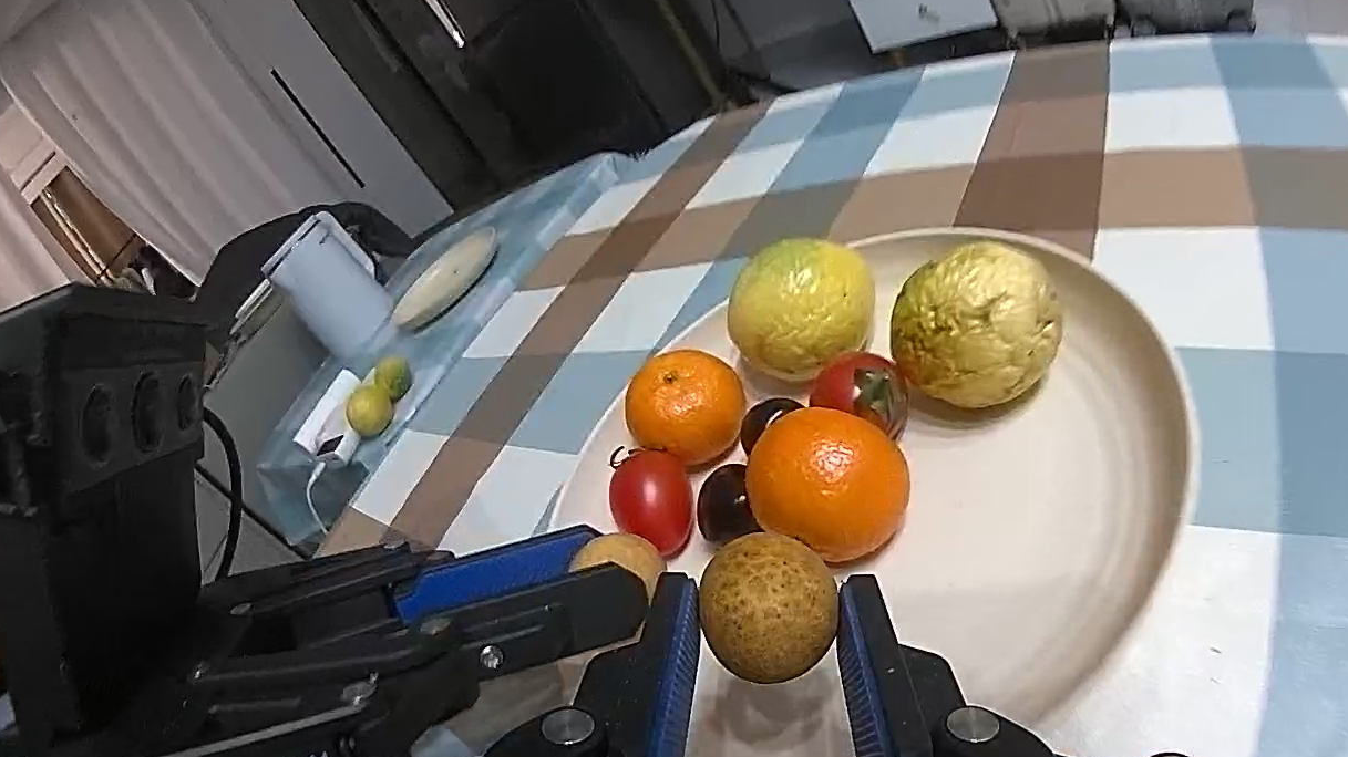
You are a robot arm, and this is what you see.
[INFO] width (the yellow fruit at <803, 299>): 4.9 centimeters.
[INFO] closer to camera (the yellow fruit at <803, 299> vs the white jug): The yellow fruit.
[INFO] the cream plate at <1050, 508> camera depth: 16.9 centimeters.
[INFO] range the cream plate at <1050, 508> to the red tomato at <858, 383>: 6.4 centimeters.
